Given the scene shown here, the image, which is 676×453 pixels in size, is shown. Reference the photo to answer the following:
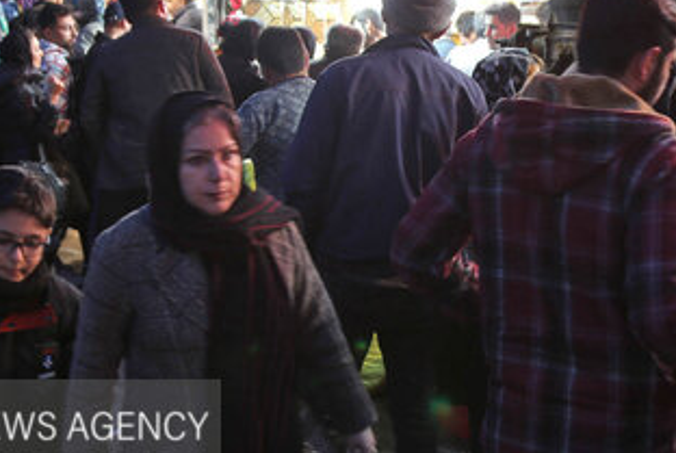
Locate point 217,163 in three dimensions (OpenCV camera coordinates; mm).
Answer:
(-304, -161, 2419)

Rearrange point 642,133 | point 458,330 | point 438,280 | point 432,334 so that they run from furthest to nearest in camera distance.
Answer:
point 458,330 → point 432,334 → point 438,280 → point 642,133

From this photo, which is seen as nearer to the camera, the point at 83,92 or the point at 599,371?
the point at 599,371

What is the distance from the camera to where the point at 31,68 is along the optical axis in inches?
263

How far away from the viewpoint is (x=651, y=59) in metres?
2.26

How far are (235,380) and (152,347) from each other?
22cm

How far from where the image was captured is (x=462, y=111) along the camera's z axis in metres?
3.75

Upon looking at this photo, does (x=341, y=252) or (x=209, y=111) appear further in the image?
(x=341, y=252)

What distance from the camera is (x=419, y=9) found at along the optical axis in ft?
12.0

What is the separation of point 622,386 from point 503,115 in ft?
2.35

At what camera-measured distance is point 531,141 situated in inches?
87.5

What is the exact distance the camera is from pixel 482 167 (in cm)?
238

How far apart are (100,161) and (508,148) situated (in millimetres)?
3761

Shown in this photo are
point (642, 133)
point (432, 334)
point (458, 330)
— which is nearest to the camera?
point (642, 133)

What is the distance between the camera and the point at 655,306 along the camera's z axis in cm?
210

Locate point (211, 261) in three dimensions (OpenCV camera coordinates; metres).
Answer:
(-0.32, 0.09, 2.42)

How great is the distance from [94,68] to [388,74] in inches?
97.3

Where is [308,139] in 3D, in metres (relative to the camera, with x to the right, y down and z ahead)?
(-0.11, -0.34, 3.69)

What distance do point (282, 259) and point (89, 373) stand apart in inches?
22.2

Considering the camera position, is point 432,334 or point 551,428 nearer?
point 551,428

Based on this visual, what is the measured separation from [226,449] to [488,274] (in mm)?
792

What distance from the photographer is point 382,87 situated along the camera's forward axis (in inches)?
142

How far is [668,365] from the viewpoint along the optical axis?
7.12 feet
